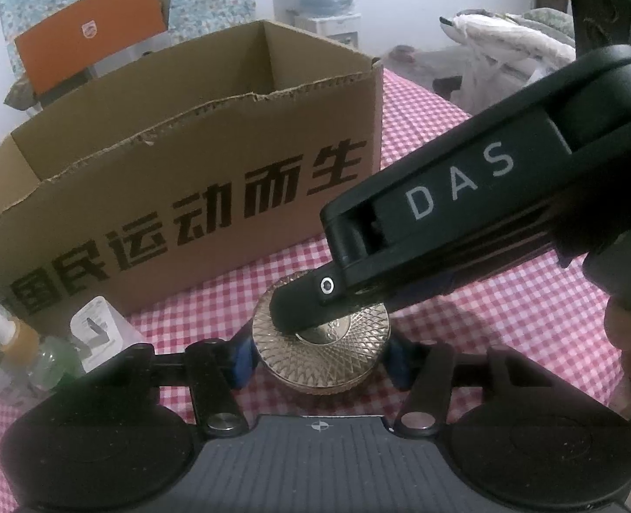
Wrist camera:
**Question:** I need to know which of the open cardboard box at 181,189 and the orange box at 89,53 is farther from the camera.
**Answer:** the orange box

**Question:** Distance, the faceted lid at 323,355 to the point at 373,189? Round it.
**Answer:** 7cm

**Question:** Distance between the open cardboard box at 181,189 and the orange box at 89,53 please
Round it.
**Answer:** 89cm

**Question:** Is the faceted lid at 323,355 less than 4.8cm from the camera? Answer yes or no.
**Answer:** no

